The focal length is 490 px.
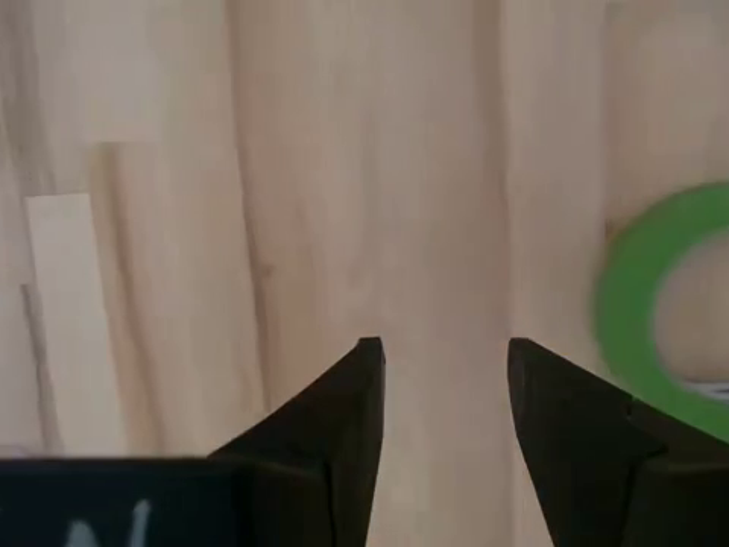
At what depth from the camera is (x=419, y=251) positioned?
253 mm

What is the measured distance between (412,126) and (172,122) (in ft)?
0.425

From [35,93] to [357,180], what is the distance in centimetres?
18.9

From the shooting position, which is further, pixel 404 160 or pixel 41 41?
pixel 41 41

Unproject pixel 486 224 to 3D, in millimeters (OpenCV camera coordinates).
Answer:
(62, -25, 243)

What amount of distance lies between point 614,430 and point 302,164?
22.1 centimetres

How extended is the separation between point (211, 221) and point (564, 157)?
187 millimetres

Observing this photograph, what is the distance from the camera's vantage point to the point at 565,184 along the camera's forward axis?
233 mm

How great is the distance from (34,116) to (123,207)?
72 millimetres

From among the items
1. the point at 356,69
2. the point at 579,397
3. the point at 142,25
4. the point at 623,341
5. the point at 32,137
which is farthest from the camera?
the point at 32,137

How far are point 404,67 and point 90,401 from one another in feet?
0.874

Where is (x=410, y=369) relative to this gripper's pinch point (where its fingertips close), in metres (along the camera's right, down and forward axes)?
(0.006, 0.032, 0.155)

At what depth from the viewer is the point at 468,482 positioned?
0.265 meters

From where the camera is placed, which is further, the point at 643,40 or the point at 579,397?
the point at 643,40

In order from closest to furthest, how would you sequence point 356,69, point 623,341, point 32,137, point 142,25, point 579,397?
point 579,397, point 623,341, point 356,69, point 142,25, point 32,137

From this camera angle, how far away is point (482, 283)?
0.248 m

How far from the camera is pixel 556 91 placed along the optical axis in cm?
22.8

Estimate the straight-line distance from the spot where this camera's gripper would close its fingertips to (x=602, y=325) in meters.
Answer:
0.145

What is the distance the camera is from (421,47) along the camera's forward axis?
238 millimetres

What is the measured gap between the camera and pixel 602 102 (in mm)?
224

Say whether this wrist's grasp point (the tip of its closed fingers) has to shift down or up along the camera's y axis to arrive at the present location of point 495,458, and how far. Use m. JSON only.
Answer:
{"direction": "down", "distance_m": 0.080}

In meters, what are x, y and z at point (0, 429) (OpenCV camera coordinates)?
(-0.229, 0.098, 0.327)

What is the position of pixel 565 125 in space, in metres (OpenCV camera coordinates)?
(0.097, -0.071, 0.229)

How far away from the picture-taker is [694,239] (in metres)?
0.203

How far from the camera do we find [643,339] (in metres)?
0.214

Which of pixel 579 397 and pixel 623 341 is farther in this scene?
pixel 623 341

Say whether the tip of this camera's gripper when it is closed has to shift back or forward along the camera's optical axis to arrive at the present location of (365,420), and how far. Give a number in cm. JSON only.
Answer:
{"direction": "back", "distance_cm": 3.0}
